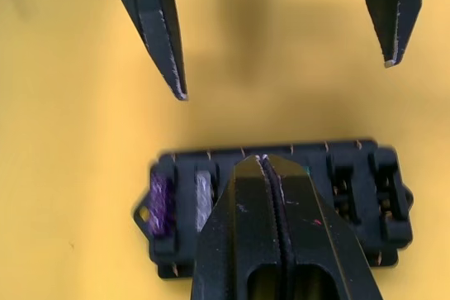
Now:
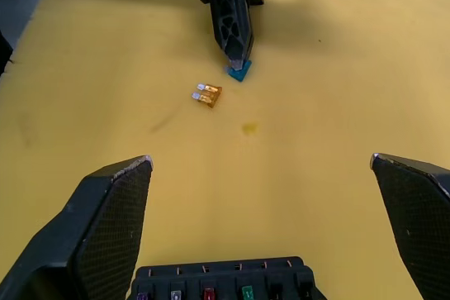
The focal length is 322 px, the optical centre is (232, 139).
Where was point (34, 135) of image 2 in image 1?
[31, 6]
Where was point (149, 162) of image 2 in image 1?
on the gripper
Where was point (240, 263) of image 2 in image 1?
[291, 145]
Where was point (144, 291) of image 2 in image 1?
[162, 175]
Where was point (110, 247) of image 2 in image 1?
on the gripper
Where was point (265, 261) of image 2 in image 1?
[326, 143]
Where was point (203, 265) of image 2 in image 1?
[242, 148]
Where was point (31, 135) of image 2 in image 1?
[28, 7]
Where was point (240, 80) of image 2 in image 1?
out of view
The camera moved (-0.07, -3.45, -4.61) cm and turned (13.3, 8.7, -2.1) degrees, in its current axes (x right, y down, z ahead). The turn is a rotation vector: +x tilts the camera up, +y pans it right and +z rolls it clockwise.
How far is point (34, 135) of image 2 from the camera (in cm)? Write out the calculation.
Match in image 1: (31, 6)
Lens distortion: too large to triangulate
Depth ≈ 21.2 cm
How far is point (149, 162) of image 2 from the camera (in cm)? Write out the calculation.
Match in image 1: it moves with the camera, so can't triangulate
Depth ≈ 10.3 cm
